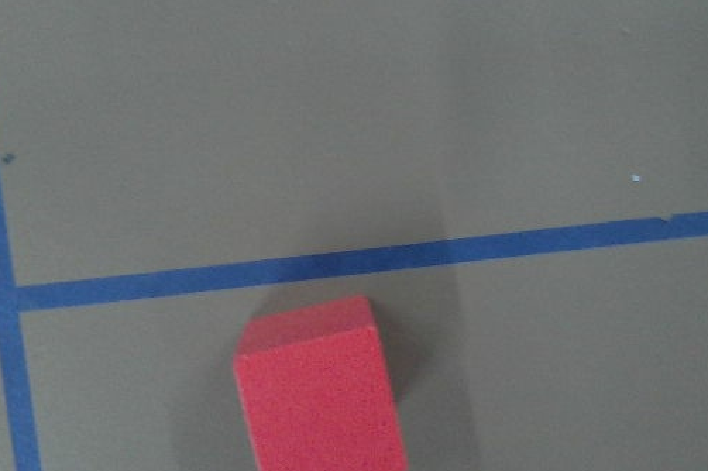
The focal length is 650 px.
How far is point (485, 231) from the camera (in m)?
0.263
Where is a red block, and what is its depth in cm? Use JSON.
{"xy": [315, 392], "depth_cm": 21.2}
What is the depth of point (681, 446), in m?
0.272
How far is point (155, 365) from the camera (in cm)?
25.8
